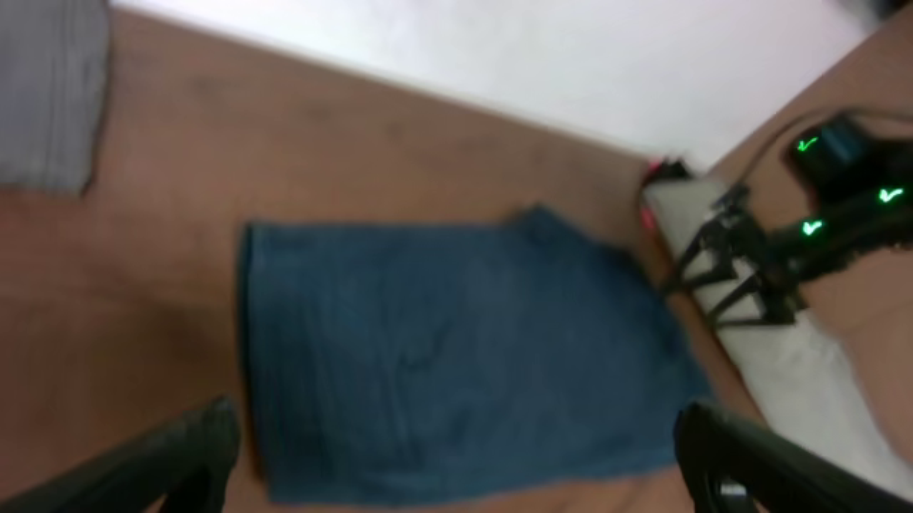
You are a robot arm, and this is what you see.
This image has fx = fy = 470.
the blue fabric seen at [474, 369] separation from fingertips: 13 in
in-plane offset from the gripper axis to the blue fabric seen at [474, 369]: right by 1 in / down by 8 in
